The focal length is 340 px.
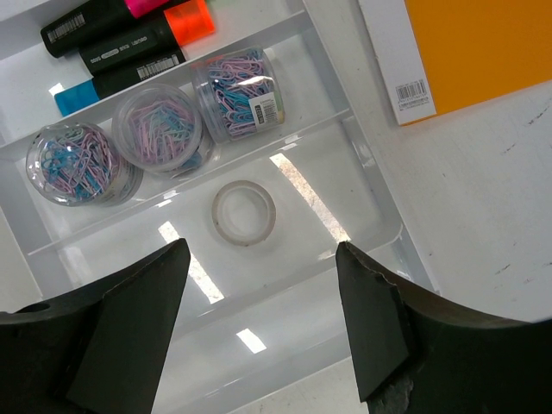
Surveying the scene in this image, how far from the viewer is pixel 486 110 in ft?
0.94

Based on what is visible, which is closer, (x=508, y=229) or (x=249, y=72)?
(x=249, y=72)

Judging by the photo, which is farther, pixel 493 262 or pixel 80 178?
pixel 493 262

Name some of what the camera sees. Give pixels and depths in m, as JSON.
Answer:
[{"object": "highlighters", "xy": [129, 56], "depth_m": 0.262}, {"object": "tape roll", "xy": [219, 211], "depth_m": 0.269}, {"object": "orange folder", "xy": [466, 43], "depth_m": 0.277}]

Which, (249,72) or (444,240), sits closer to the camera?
(249,72)

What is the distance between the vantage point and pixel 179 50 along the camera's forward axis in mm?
266

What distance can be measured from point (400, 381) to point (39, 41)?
1.126ft

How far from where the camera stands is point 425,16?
274mm

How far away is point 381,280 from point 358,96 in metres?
0.22

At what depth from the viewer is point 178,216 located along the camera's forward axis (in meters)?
0.28

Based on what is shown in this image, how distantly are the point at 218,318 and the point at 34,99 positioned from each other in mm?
235

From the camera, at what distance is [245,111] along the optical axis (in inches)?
9.04

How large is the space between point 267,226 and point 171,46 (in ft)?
0.53

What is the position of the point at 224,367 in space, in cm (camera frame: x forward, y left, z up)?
(28.3, 4.3, -13.1)

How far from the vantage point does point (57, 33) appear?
253 millimetres

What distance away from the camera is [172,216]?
27.8 cm

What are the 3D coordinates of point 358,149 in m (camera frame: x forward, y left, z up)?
(0.268, -0.065, 0.050)

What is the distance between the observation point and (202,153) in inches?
9.73
